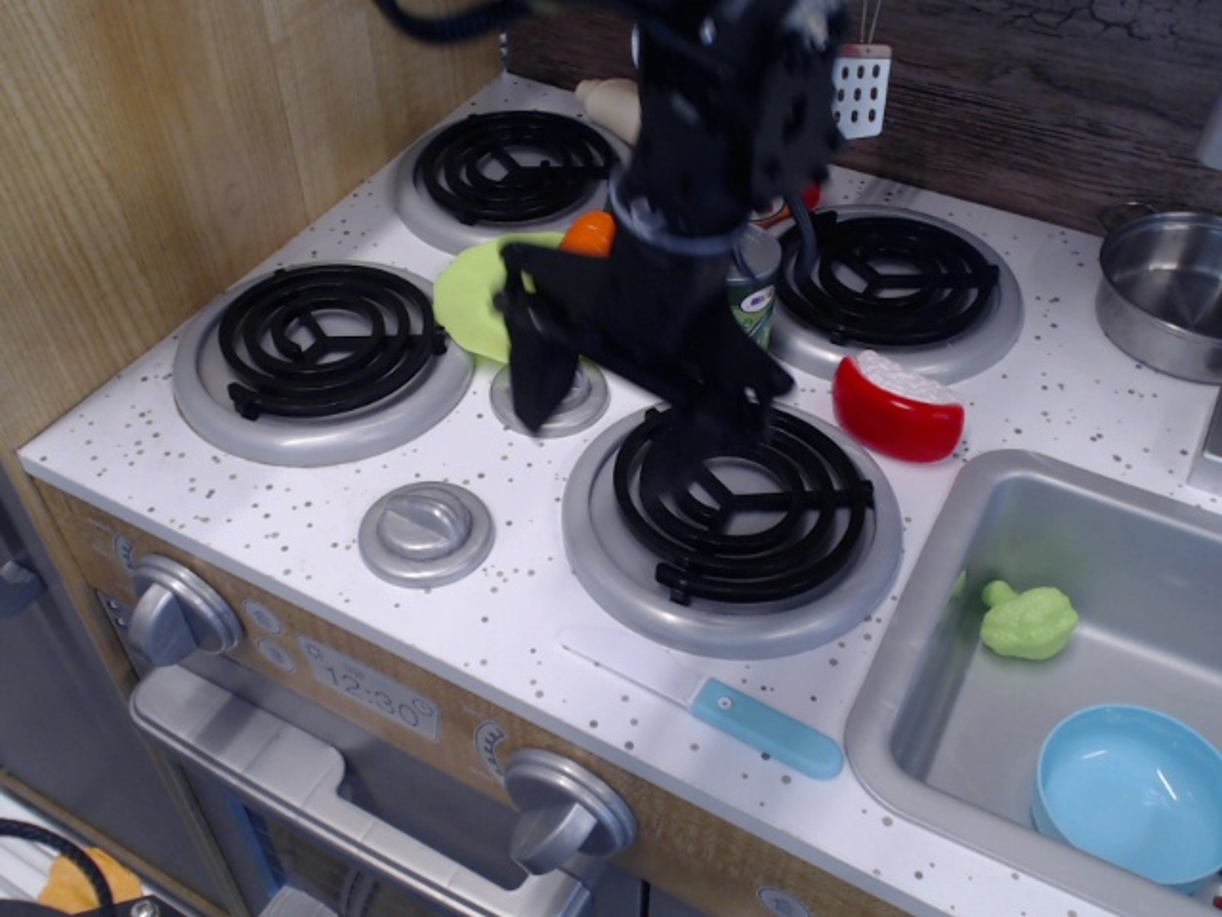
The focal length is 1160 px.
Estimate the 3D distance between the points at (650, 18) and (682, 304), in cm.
10.9
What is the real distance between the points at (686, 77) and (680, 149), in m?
0.018
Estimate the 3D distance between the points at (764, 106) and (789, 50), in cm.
1.4
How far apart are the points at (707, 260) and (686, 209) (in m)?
0.021
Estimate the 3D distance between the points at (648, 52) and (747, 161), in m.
0.040
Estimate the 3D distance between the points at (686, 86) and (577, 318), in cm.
9.8
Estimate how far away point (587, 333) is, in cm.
37.1
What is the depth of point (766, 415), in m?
0.360
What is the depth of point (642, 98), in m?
0.312
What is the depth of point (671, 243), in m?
0.310
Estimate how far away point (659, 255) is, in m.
0.325
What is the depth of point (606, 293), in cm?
34.5
